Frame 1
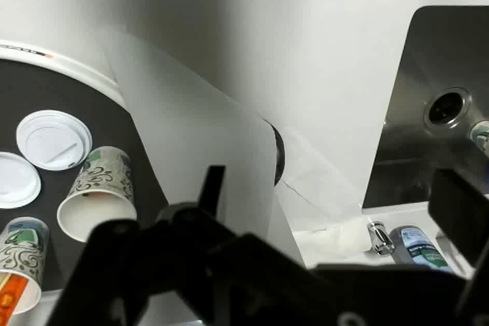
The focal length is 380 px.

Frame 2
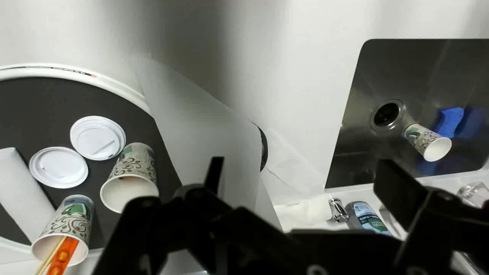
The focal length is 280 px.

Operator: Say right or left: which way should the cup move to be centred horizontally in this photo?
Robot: right
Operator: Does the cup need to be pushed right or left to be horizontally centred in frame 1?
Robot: right
